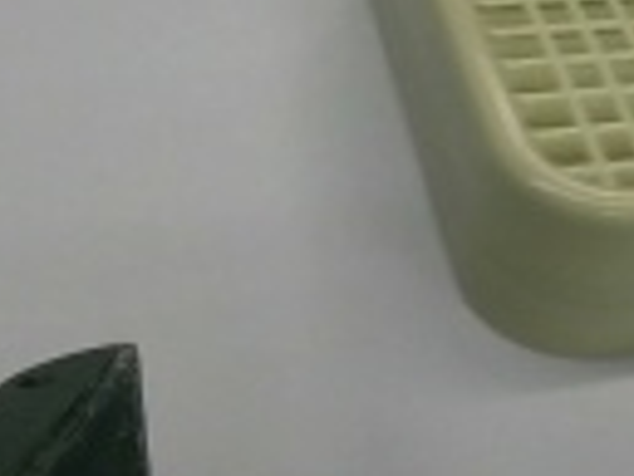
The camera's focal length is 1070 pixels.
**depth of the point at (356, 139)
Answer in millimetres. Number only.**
212

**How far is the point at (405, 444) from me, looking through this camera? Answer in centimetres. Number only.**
16.6

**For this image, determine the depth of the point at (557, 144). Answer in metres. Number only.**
0.186

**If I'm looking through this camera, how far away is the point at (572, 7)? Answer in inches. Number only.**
8.5

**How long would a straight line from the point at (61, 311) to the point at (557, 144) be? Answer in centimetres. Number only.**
8.9

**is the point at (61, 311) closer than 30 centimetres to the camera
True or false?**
True

